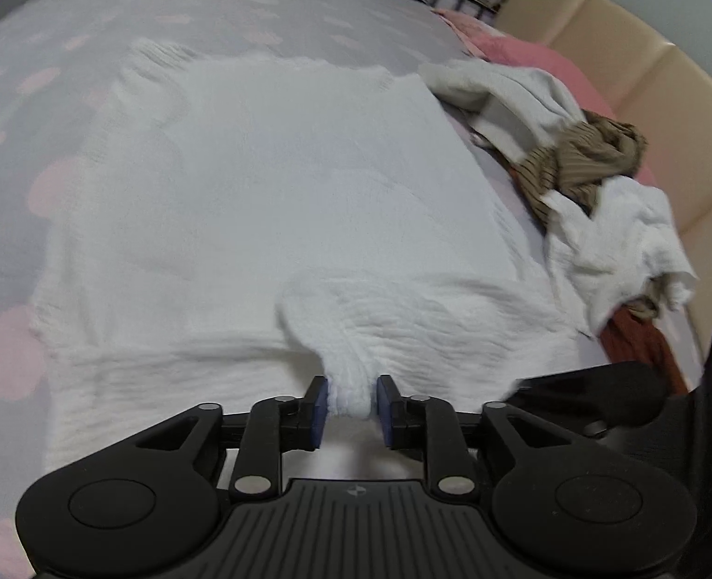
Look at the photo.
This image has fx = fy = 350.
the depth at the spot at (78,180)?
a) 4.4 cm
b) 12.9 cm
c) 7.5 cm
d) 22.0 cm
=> d
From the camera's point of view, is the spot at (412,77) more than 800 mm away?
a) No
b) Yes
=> a
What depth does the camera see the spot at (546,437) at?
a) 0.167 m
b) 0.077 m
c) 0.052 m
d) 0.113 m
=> b
